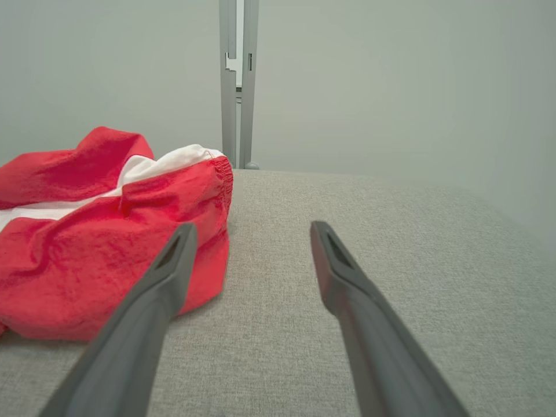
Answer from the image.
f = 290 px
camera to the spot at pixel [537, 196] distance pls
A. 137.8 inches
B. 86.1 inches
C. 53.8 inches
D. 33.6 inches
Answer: D. 33.6 inches
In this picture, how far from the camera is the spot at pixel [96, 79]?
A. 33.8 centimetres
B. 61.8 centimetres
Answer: B. 61.8 centimetres
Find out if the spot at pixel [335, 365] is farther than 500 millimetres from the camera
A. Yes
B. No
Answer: B. No
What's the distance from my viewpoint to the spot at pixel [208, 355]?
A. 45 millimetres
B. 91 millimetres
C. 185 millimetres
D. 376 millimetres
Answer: C. 185 millimetres
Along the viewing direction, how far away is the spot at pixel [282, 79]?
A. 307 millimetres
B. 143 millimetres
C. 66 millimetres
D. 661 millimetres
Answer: D. 661 millimetres
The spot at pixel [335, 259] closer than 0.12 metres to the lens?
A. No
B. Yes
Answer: B. Yes
